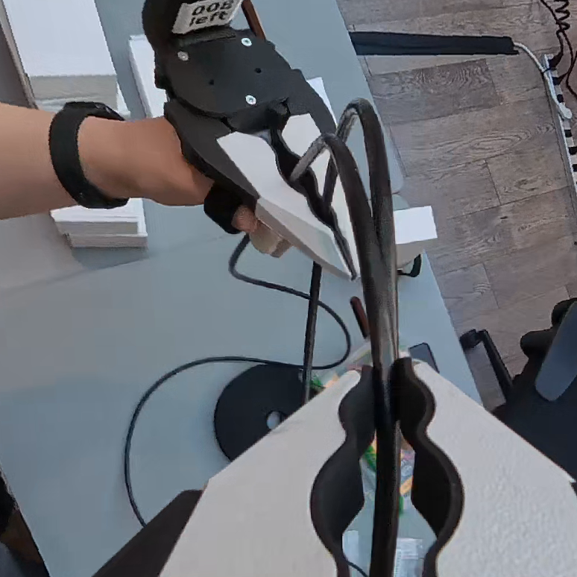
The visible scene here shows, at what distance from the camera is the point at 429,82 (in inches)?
84.83

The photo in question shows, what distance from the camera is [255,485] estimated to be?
0.09 m

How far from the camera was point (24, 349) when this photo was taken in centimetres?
93.8

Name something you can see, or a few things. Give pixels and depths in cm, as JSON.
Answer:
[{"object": "grey worktop", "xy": [52, 382], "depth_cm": 93.1}]

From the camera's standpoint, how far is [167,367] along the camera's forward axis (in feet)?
3.18
